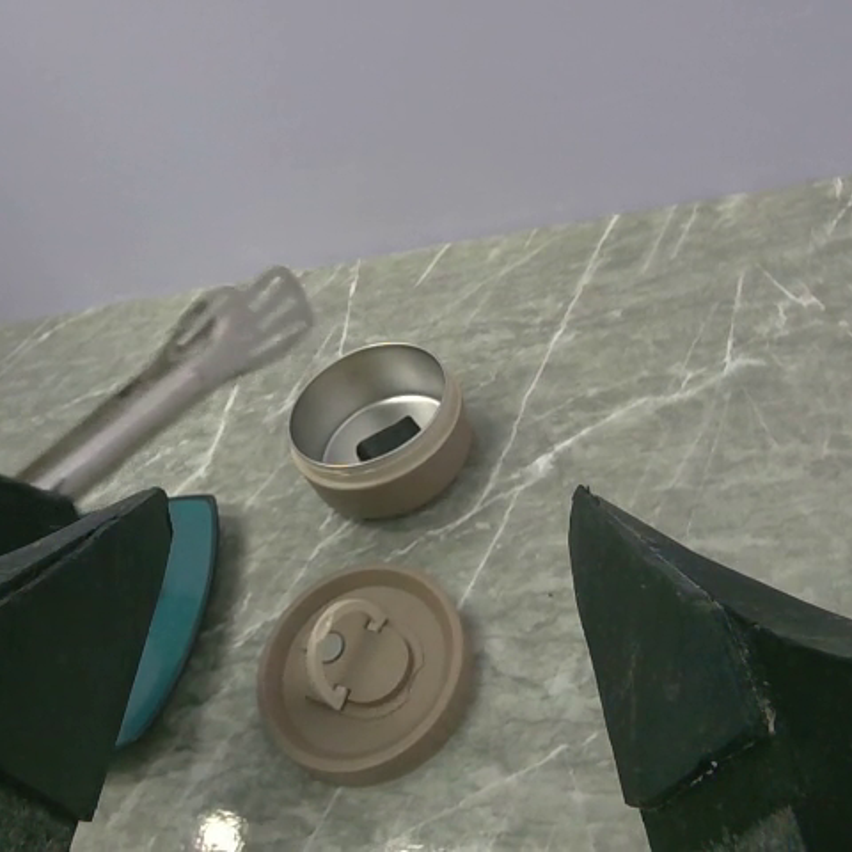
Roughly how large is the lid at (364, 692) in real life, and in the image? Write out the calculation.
Actual span ≈ 11.2 cm
Edges: (364, 570), (364, 783)
Span in the image = 783 - 570 = 213 px
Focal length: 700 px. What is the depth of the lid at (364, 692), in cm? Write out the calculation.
Depth = focal length * actual span / span in the image = 700 * 11.2 / 213 = 36.8 cm
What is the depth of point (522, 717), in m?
0.332
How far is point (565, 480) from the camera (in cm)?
42.0
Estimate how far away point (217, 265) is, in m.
0.743
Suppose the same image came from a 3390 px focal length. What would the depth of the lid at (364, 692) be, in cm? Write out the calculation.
Depth = focal length * actual span / span in the image = 3390 * 11.2 / 213 = 178.3 cm
